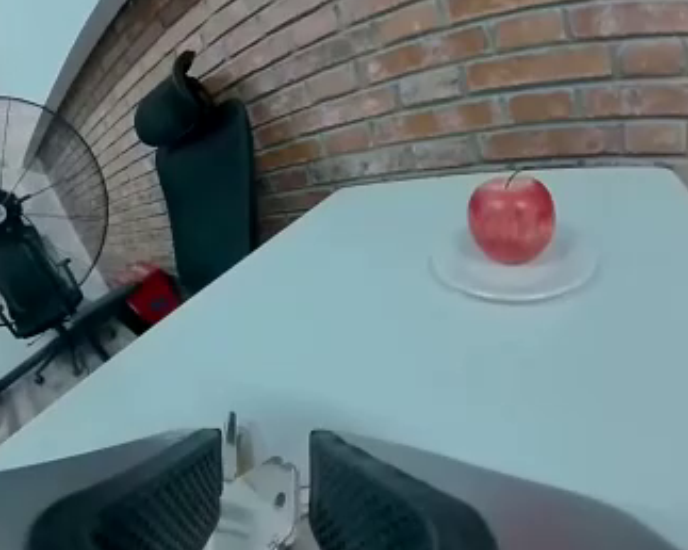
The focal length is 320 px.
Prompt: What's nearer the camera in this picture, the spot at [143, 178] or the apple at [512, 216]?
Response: Closer: the apple at [512, 216]

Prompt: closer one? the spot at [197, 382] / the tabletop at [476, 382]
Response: That would be the tabletop at [476, 382].

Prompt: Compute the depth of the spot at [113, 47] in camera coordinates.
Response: About 79.3 cm.

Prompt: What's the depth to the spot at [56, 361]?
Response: 191.9 cm, roughly.

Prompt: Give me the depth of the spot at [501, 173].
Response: I'd estimate 54.0 cm.

